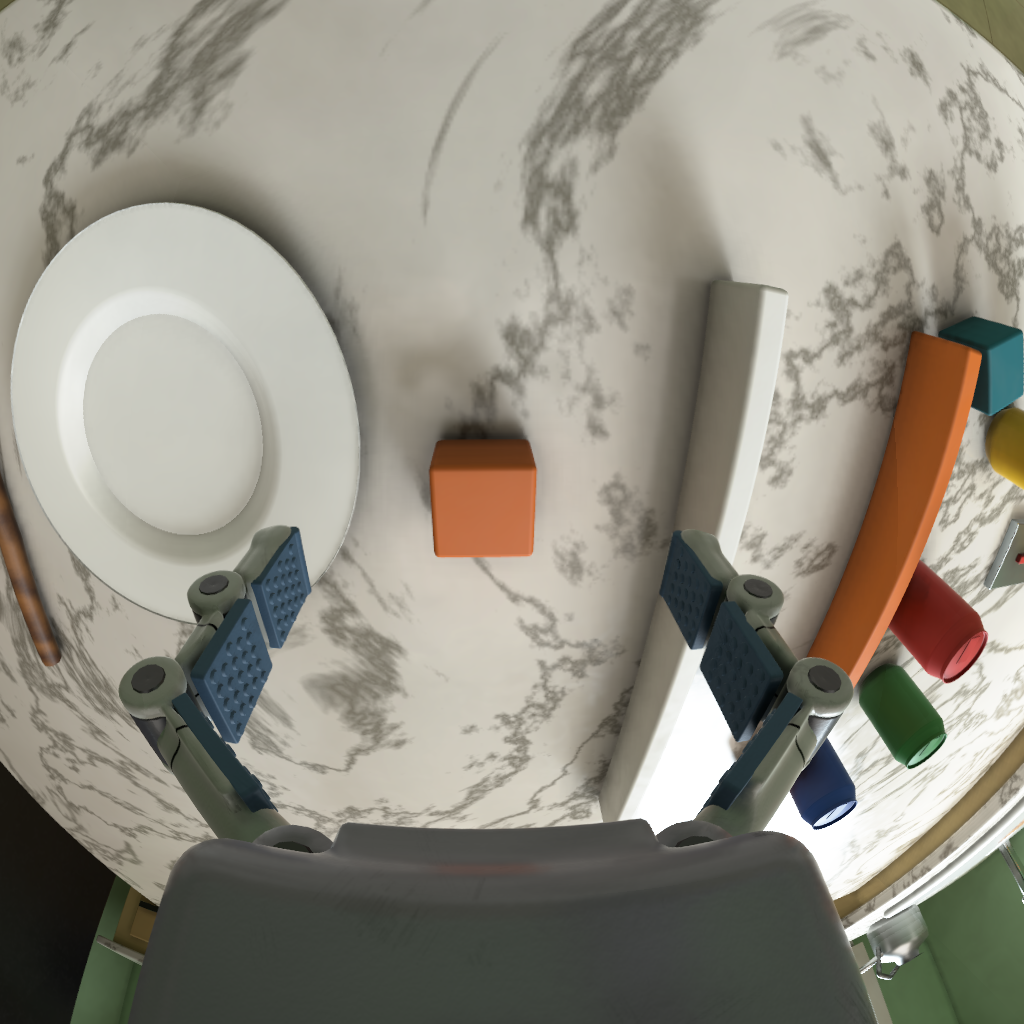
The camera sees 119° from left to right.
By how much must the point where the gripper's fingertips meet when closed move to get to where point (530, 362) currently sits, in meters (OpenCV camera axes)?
(0.017, -0.089, 0.100)

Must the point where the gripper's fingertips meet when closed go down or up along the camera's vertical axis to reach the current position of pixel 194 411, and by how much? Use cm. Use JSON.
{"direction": "up", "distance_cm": 7.0}

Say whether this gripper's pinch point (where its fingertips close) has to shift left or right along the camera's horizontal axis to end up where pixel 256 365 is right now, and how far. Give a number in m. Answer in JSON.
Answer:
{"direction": "left", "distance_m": 0.119}

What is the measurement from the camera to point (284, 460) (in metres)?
0.24

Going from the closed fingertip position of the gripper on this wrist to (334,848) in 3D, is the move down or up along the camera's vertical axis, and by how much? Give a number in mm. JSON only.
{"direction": "down", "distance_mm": 24}

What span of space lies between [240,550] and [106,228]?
20.3 cm

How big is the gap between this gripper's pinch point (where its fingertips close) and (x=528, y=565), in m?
0.16

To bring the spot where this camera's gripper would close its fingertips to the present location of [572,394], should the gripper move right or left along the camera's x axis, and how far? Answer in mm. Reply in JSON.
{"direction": "right", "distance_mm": 39}

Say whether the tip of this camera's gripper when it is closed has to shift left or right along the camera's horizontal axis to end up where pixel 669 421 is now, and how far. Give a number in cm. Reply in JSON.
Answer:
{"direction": "right", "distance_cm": 9.4}

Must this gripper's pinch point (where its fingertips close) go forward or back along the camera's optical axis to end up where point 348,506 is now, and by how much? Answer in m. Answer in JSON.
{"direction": "forward", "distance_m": 0.108}

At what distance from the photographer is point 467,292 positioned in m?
0.22

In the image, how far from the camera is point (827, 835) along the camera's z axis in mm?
608

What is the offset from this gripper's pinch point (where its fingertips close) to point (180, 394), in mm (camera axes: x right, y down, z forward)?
(-179, -80, 88)

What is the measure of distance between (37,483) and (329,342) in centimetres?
24.8

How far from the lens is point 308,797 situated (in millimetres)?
417

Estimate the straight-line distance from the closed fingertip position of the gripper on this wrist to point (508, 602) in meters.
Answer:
0.17

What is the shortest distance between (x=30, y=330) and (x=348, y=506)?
0.792ft

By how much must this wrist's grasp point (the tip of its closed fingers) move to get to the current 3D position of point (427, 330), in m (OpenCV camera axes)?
(-0.034, -0.104, 0.090)

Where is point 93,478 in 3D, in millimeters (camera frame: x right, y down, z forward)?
(-274, -22, 239)

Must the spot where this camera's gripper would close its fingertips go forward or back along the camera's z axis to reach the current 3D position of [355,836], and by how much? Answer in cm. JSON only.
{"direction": "back", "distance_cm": 9.3}
